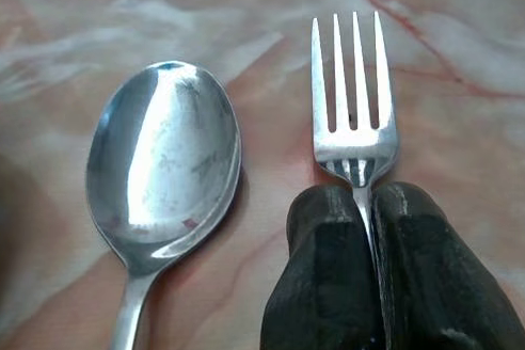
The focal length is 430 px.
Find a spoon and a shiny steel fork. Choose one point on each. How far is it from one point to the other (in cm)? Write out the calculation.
Spoon: pixel (163, 169), depth: about 10.8 cm
Shiny steel fork: pixel (358, 155), depth: about 12.6 cm
Gap across the image: about 5.1 cm
Depth gap = 12.6 - 10.8 = 1.8 cm
Straight-line distance = sqrt(gap across the image^2 + depth gap^2) = sqrt(5.1^2 + 1.8^2) = 5.4 cm
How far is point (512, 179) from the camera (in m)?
0.122
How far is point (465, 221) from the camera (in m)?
0.113
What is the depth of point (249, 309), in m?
0.098
